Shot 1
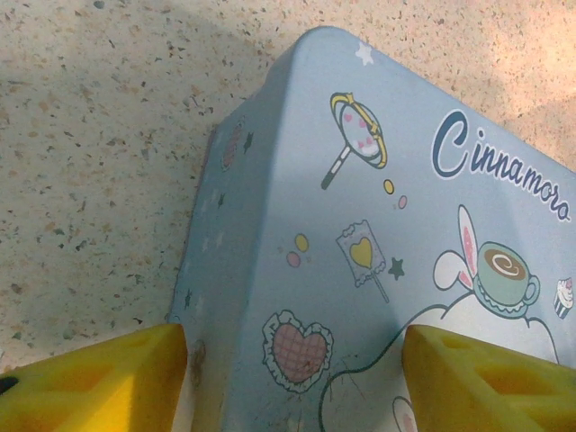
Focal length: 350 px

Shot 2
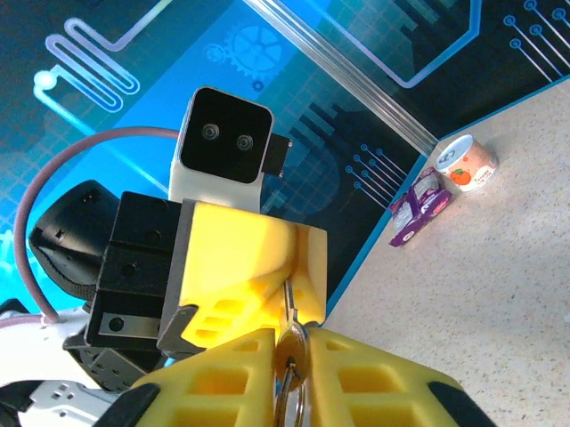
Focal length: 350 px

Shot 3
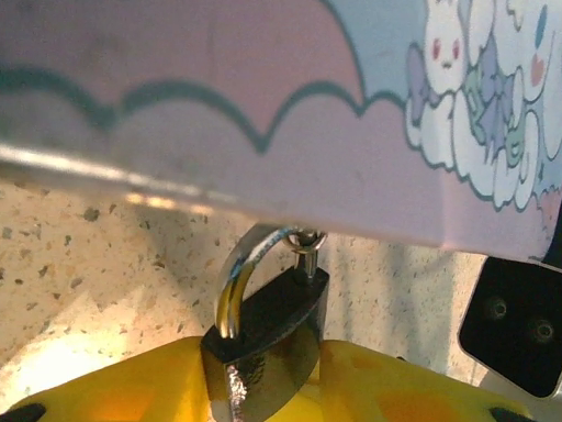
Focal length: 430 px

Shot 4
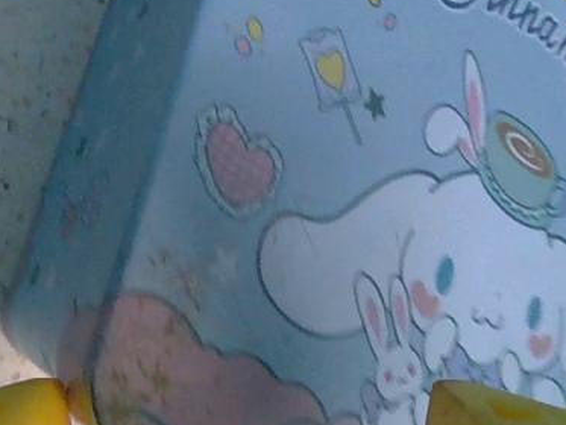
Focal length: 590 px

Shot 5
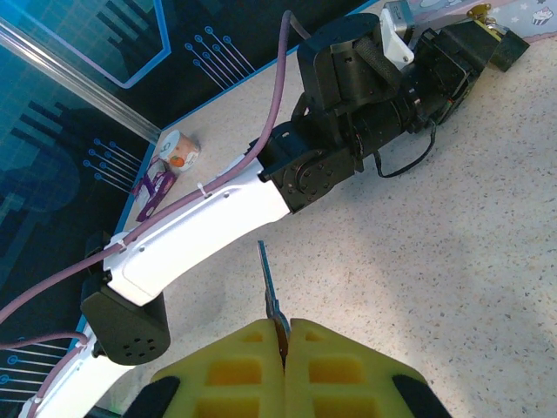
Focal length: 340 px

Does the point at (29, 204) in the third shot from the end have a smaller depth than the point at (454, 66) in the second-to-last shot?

yep

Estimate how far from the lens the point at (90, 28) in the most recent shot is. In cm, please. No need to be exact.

roughly 78 cm

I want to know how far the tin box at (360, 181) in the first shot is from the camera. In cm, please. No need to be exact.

roughly 9 cm

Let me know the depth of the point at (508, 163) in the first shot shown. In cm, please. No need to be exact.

roughly 12 cm

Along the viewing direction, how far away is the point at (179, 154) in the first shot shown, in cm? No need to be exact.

roughly 14 cm

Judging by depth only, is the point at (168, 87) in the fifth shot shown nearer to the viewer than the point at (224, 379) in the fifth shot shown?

nope

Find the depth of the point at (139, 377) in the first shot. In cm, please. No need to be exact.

roughly 7 cm

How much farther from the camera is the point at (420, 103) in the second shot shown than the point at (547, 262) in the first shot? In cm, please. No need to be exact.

70 cm

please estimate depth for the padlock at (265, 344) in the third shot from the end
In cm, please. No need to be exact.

roughly 8 cm

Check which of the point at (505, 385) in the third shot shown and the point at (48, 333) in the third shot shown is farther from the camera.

the point at (505, 385) in the third shot shown

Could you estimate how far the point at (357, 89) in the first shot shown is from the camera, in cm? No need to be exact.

roughly 9 cm

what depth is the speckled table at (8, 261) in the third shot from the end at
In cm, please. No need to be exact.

roughly 9 cm

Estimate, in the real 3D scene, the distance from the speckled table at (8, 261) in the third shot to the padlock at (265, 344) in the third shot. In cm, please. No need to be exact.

roughly 6 cm

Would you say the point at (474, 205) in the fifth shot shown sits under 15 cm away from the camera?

nope

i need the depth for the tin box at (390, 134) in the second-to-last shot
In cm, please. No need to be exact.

roughly 12 cm

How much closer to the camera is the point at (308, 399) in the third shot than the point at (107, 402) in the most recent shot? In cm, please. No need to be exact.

46 cm

